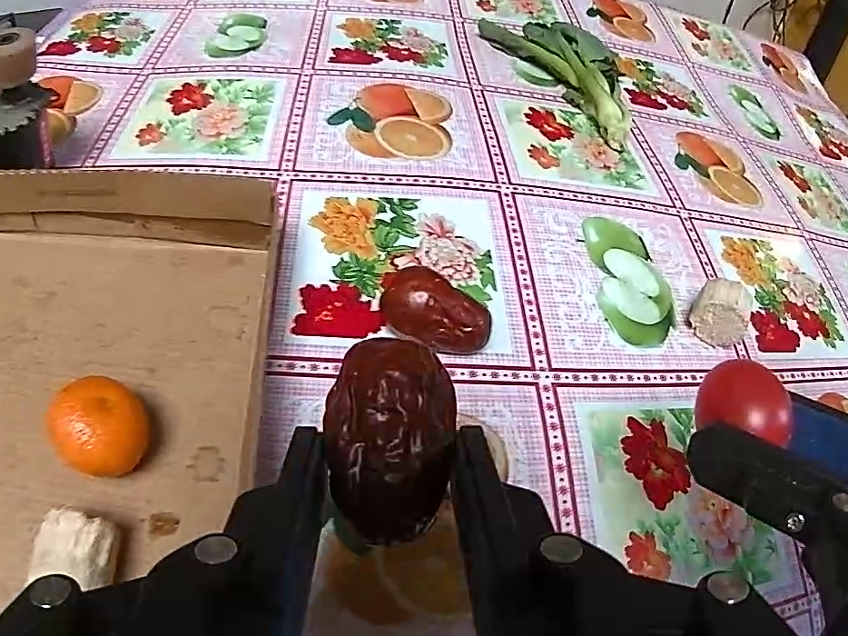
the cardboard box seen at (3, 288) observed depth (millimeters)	225
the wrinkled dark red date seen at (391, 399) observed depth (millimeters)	110
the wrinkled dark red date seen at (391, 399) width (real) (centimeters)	3
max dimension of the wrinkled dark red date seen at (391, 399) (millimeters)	44
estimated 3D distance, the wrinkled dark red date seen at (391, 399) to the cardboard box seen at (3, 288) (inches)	9
